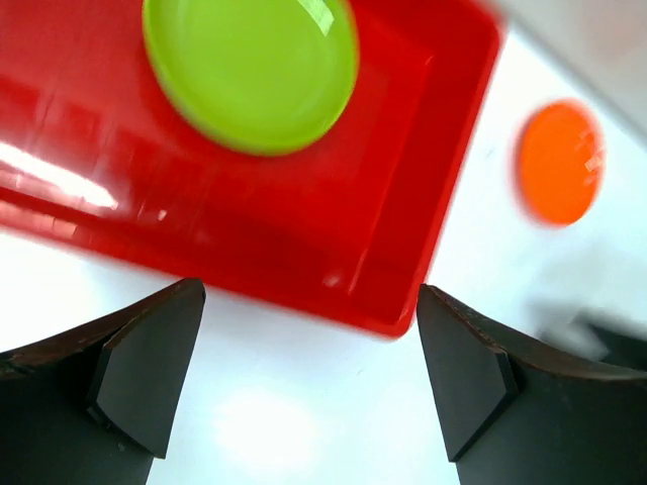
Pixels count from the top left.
Q: depth from camera for the spot at (643, 348)
[a] 0.711 meters
[b] 1.305 meters
[c] 0.388 meters
[d] 2.395 meters
A: [c]
Q: Depth to the spot at (396, 295), please.
[a] 0.083 meters
[b] 0.165 meters
[c] 0.329 meters
[d] 0.042 meters
A: [c]
Q: Is the spot at (266, 299) less than 0.36 meters from the camera?
[a] Yes
[b] No
A: [a]
Q: Now find how far the spot at (531, 32) is from the spot at (130, 98).
[a] 0.423 meters
[b] 0.262 meters
[c] 0.684 meters
A: [a]
Q: please estimate depth for the spot at (130, 98)
[a] 0.287 meters
[b] 1.255 meters
[c] 0.768 meters
[d] 0.470 meters
A: [a]
